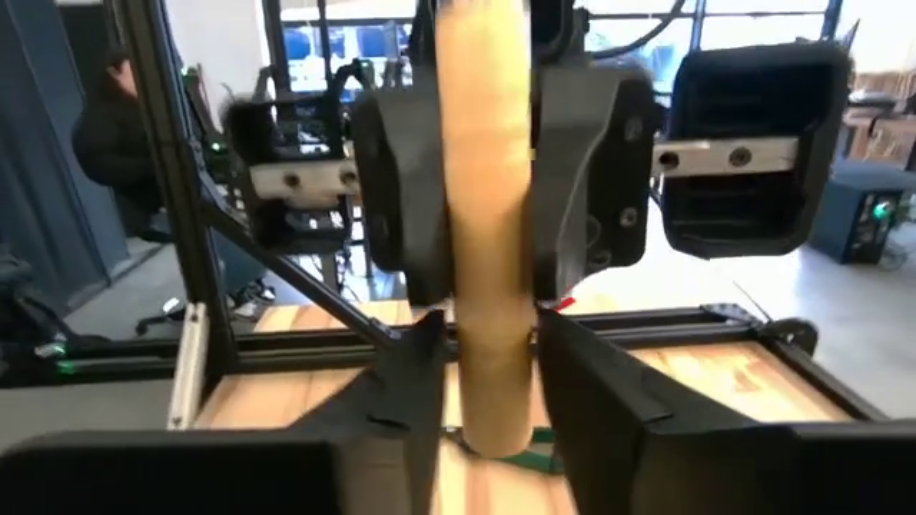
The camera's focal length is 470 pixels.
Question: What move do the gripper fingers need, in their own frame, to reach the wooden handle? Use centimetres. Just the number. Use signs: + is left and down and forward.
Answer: (+0.6, -6.5, -0.4)

